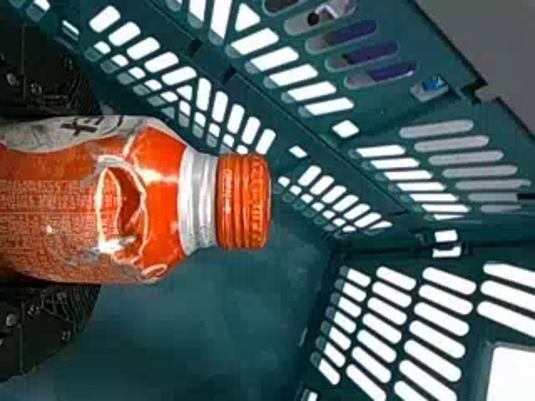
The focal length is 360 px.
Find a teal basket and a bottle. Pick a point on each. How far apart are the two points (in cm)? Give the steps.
Teal basket: pixel (422, 187), depth ≈ 23.2 cm
Bottle: pixel (79, 199), depth ≈ 12.3 cm
Offset across the image ≈ 17.4 cm
Depth offset = 23.2 − 12.3 = 10.9 cm
Straight-line distance = √(offset across the image² + depth offset²) = √(17.4² + 10.9²) = 20.5 cm
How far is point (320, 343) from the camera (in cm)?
31.2
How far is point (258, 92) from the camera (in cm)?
21.5
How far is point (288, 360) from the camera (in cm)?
32.1
